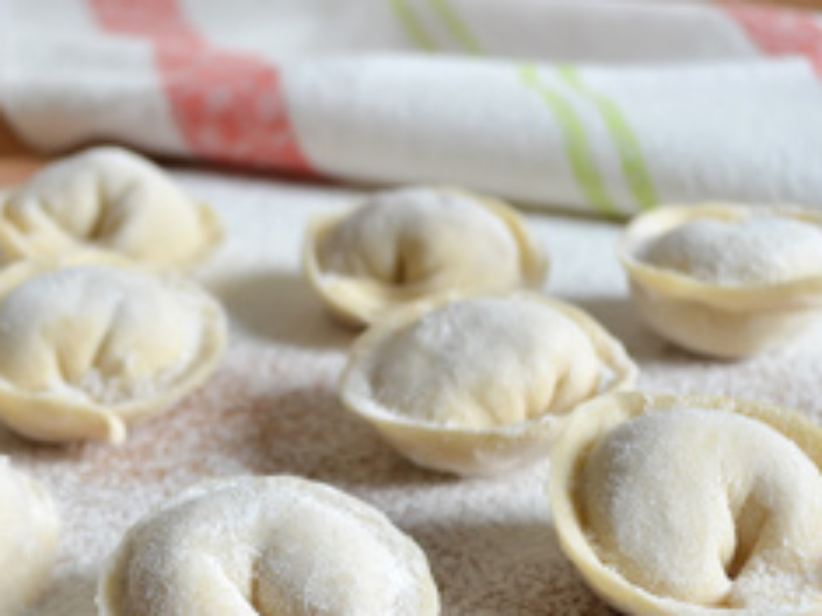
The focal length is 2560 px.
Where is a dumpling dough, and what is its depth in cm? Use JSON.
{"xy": [267, 596], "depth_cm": 39.7}
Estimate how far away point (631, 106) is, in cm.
56.3
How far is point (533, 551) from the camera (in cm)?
43.3
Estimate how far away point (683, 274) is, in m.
0.483
